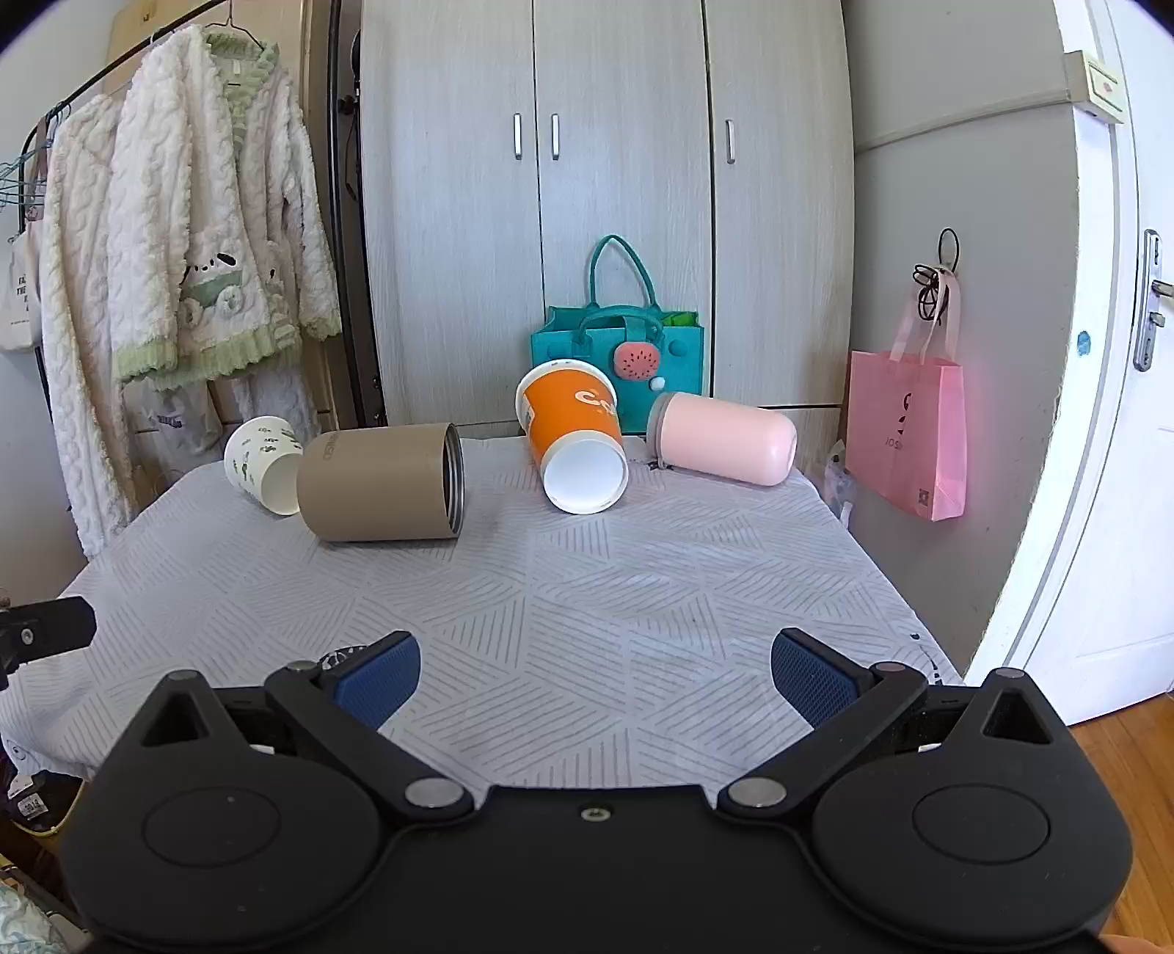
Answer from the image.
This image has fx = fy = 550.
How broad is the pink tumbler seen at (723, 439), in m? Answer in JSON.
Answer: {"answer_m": 0.060}
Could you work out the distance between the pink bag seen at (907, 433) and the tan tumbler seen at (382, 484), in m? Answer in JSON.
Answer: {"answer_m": 0.853}
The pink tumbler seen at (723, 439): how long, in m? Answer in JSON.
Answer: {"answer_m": 0.117}
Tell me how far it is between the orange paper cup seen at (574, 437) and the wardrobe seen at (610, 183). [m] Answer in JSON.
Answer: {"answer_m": 0.806}
